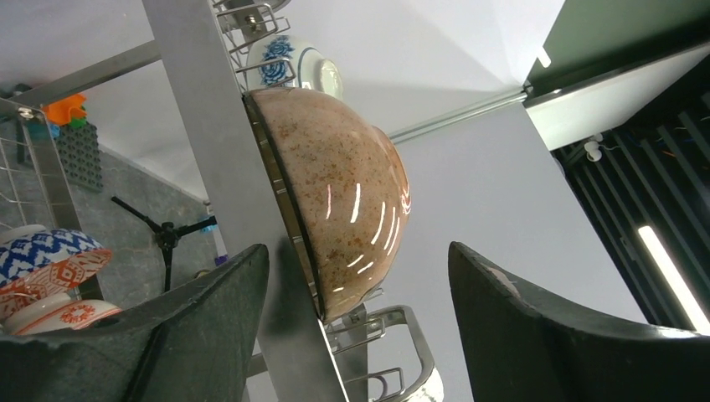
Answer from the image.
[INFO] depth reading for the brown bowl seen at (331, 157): 148 mm
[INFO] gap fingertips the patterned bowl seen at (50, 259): 321 mm
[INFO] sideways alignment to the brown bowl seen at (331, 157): left: 10 mm
